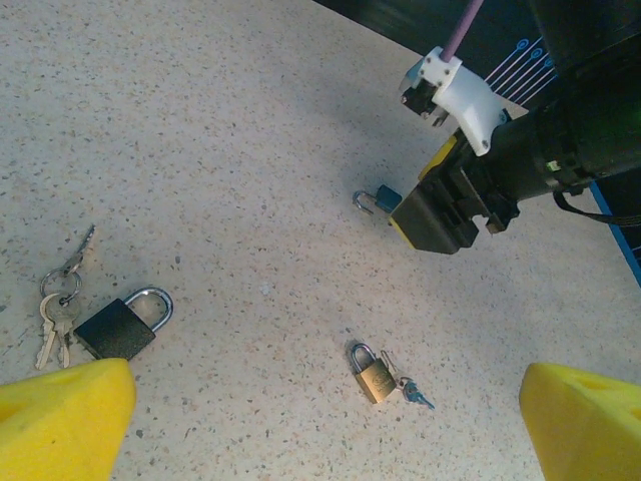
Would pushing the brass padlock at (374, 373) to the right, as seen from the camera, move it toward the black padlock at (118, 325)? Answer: No
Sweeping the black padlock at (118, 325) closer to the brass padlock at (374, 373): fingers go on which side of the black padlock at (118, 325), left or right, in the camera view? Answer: Left
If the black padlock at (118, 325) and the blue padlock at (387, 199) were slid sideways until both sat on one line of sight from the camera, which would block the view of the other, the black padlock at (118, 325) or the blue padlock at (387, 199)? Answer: The black padlock
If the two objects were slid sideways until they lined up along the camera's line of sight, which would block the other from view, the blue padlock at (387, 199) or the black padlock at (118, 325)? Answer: The black padlock
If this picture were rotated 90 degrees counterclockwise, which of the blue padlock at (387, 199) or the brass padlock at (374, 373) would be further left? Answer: The blue padlock
